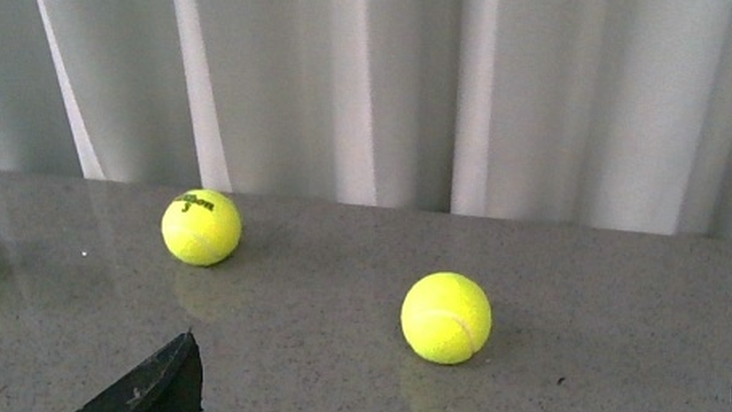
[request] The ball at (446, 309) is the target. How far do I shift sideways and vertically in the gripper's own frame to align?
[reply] right: 2.0 centimetres, down: 21.8 centimetres
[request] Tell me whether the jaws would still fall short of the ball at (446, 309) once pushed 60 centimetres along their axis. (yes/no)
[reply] no
